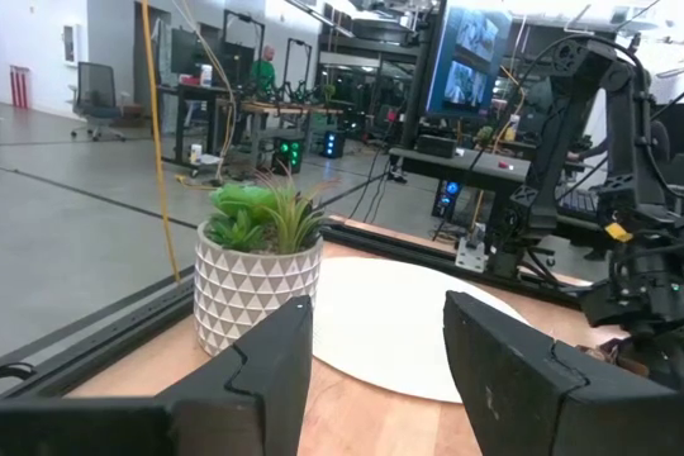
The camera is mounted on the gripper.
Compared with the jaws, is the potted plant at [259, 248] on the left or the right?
Left.
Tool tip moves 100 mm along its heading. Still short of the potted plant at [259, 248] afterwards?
Yes.
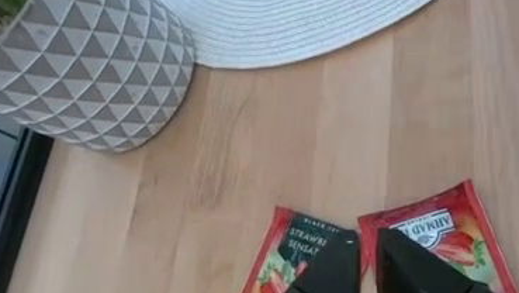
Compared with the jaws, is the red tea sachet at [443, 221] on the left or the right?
Right.
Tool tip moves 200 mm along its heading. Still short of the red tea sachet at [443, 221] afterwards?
No.
